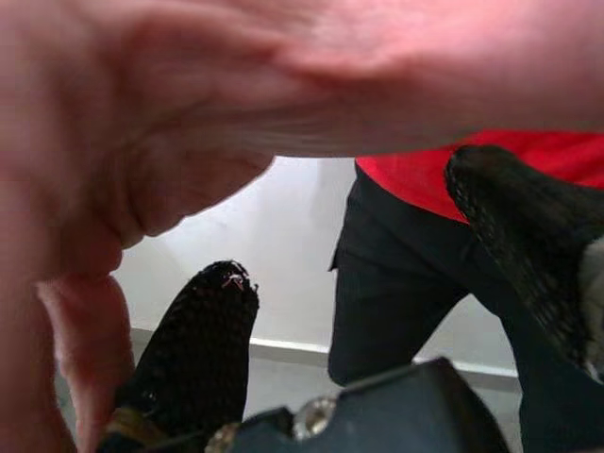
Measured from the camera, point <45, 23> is 6 centimeters away.
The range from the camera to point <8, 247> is 7 centimeters.
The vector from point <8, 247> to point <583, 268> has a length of 10 centimeters.
